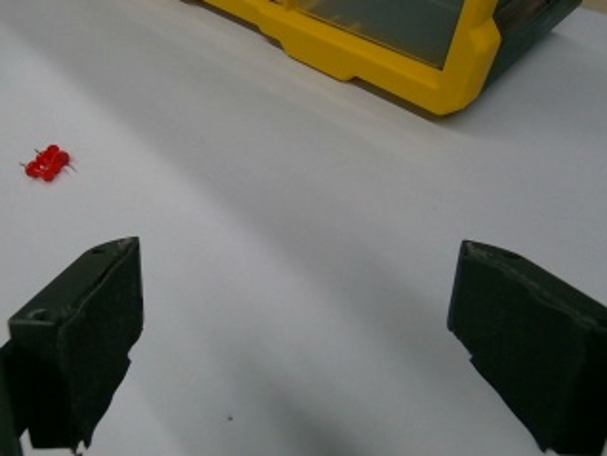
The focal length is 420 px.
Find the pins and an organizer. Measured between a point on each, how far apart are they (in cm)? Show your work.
Pins: pixel (48, 163), depth ≈ 23.5 cm
Organizer: pixel (384, 37), depth ≈ 24.1 cm
Difference across the image ≈ 20.7 cm
Depth difference = 24.1 − 23.5 = 0.6 cm
Distance = √(difference across the image² + depth difference²) = √(20.7² + 0.6²) = 20.7 cm
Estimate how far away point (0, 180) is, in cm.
23.8
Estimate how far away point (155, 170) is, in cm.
22.9
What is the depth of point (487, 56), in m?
0.199
